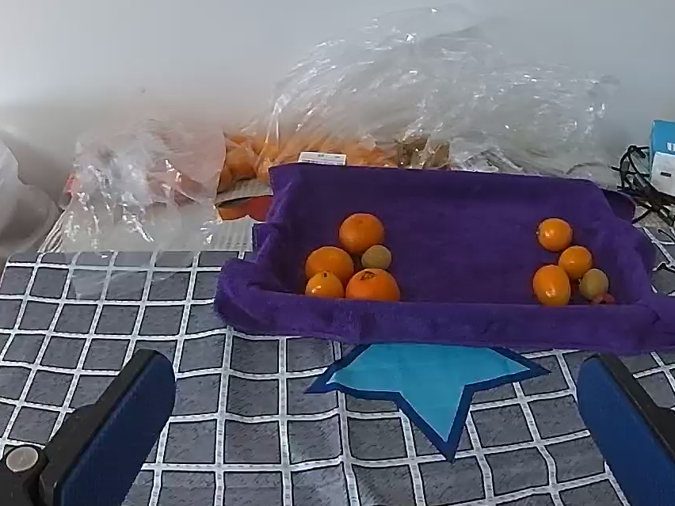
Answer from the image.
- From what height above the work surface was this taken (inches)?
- approx. 11 inches
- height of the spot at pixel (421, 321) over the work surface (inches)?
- approx. 1 inch
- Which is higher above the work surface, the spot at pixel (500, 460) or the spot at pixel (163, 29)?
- the spot at pixel (163, 29)
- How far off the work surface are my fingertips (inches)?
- approx. 7 inches
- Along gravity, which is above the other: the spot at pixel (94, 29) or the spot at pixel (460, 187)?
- the spot at pixel (94, 29)
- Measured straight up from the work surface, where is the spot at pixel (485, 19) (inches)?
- approx. 7 inches
